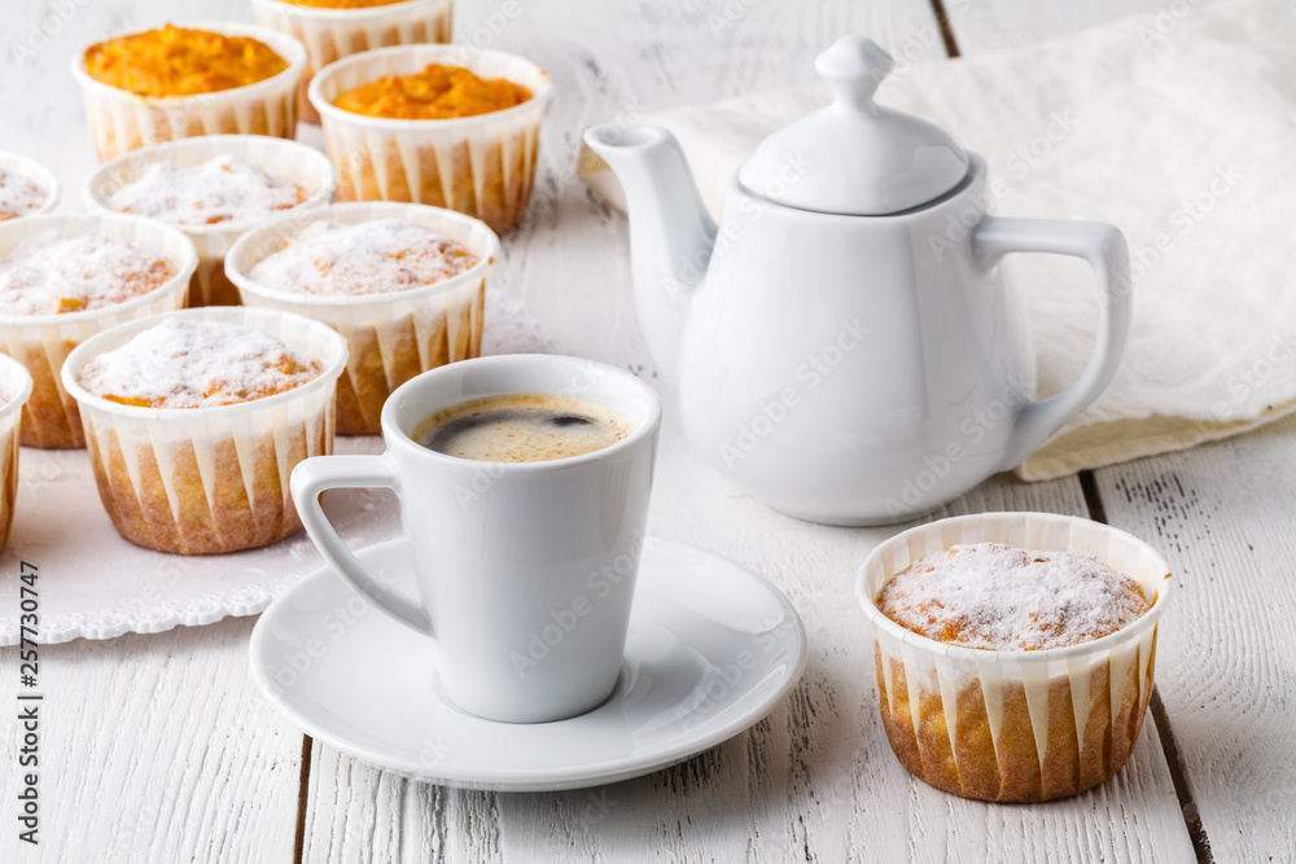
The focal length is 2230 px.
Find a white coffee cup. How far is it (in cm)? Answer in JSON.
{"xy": [507, 540], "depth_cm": 49.1}
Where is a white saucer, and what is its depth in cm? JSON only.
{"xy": [633, 733], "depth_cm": 51.0}
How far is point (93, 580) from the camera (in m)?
0.597
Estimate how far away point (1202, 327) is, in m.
0.709
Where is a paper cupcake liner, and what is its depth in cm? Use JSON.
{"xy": [1014, 689], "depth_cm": 48.3}
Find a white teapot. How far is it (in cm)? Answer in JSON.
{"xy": [849, 306], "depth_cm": 57.6}
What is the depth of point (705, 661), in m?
0.536
